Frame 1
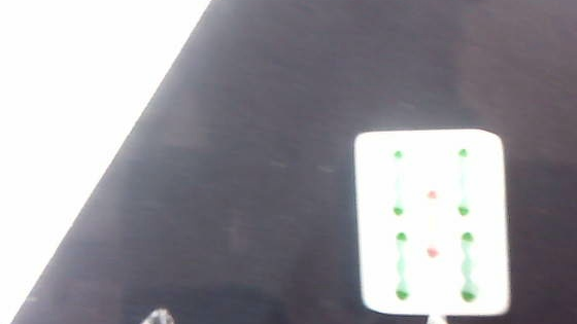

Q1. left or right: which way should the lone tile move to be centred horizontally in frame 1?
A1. left

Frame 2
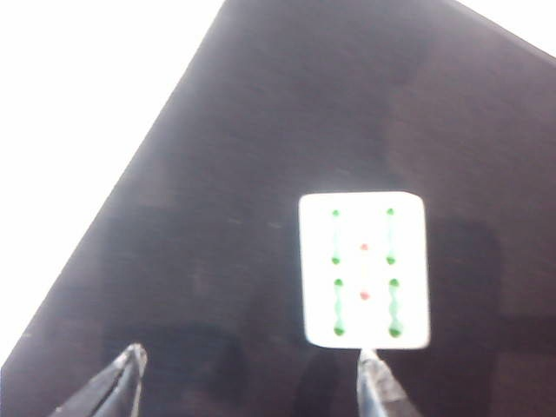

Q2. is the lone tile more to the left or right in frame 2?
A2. right

